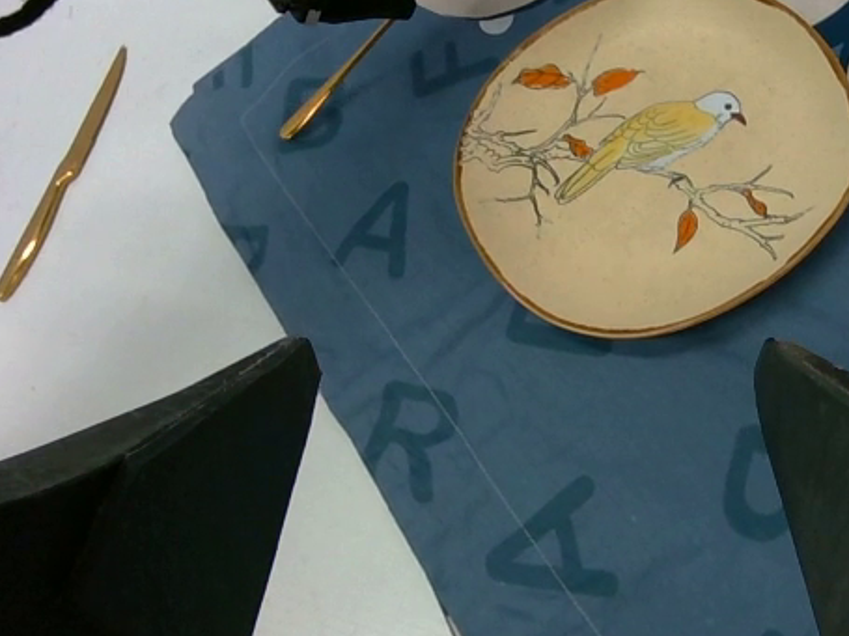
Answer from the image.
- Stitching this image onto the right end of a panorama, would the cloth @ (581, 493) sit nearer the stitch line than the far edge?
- no
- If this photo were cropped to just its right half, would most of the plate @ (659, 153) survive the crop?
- yes
